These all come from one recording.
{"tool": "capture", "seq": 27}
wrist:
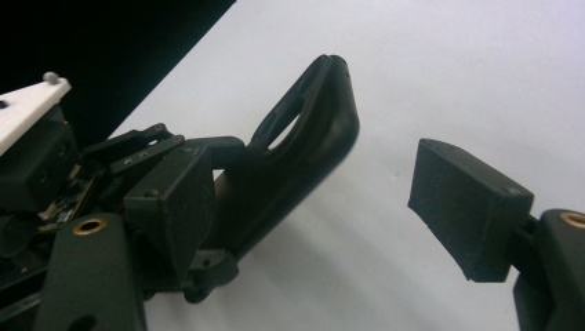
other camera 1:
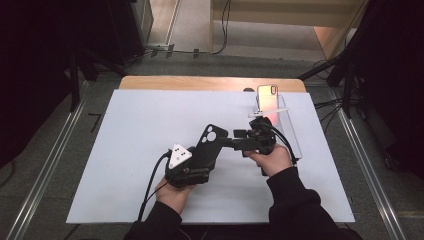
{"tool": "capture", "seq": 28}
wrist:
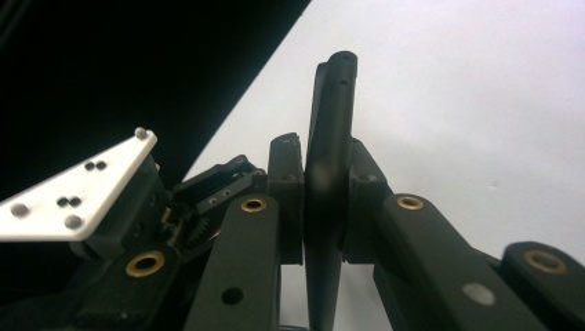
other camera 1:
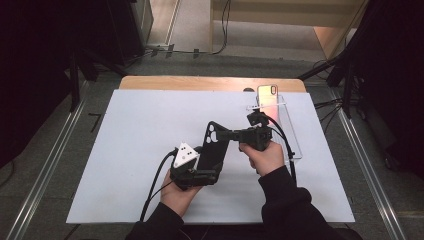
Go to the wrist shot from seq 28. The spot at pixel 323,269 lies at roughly 4 in from the camera.
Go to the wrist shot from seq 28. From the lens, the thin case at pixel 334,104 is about 4 in away.
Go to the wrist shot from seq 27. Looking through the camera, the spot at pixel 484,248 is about 3 in away.
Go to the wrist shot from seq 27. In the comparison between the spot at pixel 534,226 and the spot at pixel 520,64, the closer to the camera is the spot at pixel 534,226.
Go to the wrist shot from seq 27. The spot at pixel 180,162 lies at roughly 4 in from the camera.
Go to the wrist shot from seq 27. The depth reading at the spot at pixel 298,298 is 9 in.
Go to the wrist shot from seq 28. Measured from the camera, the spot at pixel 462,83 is 10 in away.
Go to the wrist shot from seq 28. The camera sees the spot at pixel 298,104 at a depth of 16 in.
